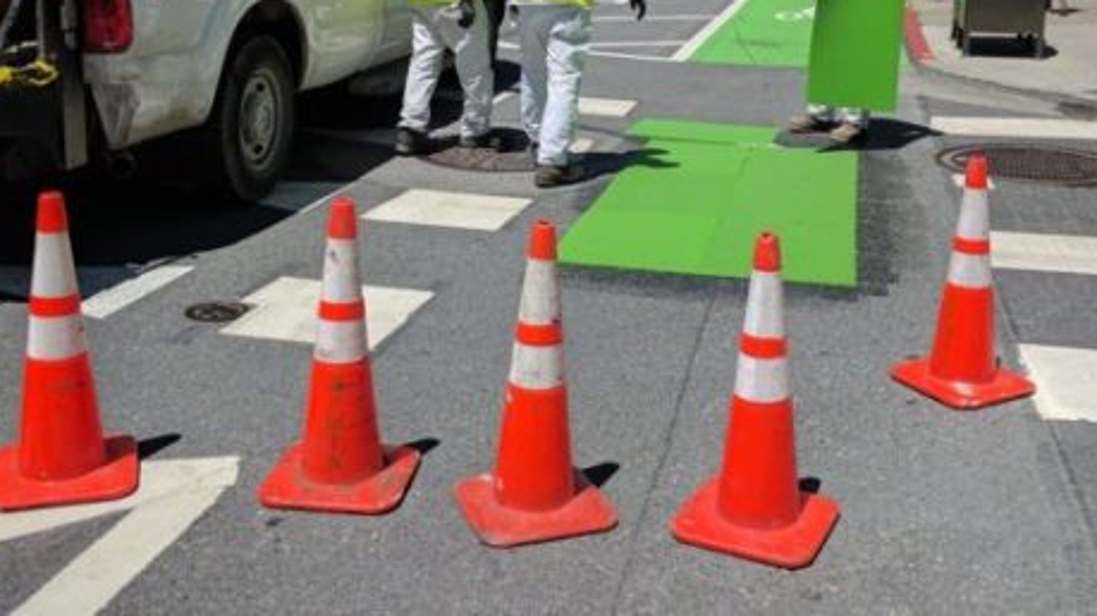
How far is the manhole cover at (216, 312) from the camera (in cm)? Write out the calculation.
Edge pixels: (184, 312), (247, 312)
Physical size ≈ 24.8 cm
Size in pixels = 247 - 184 = 63 px
Focal length ≈ 1290 px
Distance from the camera = focal length × physical size / size in pixels = 1290 × 24.8 / 63 = 507.8 cm
